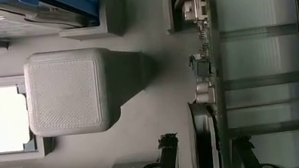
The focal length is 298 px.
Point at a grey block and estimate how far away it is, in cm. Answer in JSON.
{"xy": [73, 93], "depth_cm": 9.9}
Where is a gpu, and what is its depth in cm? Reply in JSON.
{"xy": [203, 78], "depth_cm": 17.0}
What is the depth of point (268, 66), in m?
0.24
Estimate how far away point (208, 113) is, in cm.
16.6
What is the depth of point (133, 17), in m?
0.24
